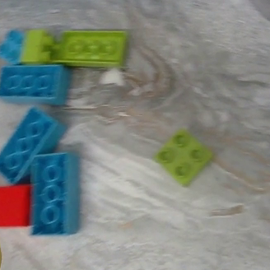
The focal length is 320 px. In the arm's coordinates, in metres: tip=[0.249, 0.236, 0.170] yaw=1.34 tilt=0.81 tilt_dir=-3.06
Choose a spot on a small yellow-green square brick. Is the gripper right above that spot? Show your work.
Small yellow-green square brick: pixel (184, 156)
Spot straight below the gripper: (208, 228)
Gap right in the image ≈ -0.011 m
Gap up in the image ≈ 0.050 m
Image right, in the arm's axes = (cos(yaw), sin(yaw)) = (cos(1.34), sin(1.34)) = (0.229, 0.973)
Image up, in the arm's axes = (-sin(yaw), cos(yaw)) = (-0.973, 0.229)
Move = gap right × image right + gap up × image up = -0.011 × (0.229, 0.973) + 0.050 × (-0.973, 0.229) = (-0.051, 0.001) m
New position = tip + move = (0.249, 0.236) + (-0.051, 0.001) = (0.198, 0.237) m
Length of the move = √((-0.051)² + 0.001²) = 0.051 m
Lined up (within 0.02 m)? 0.051 ≥ 0.02, so no
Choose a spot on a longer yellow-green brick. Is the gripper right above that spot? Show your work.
Longer yellow-green brick: pixel (91, 48)
Spot straight below the gripper: (208, 228)
Gap right in the image ≈ -0.092 m
Gap up in the image ≈ 0.158 m
Image right, in the arm's axes = (cos(yaw), sin(yaw)) = (cos(1.34), sin(1.34)) = (0.229, 0.973)
Image up, in the arm's axes = (-sin(yaw), cos(yaw)) = (-0.973, 0.229)
Move = gap right × image right + gap up × image up = -0.092 × (0.229, 0.973) + 0.158 × (-0.973, 0.229) = (-0.175, -0.053) m
New position = tip + move = (0.249, 0.236) + (-0.175, -0.053) = (0.074, 0.183) m
Length of the move = √((-0.175)² + (-0.053)²) = 0.183 m
Lined up (within 0.02 m)? 0.183 ≥ 0.02, so no
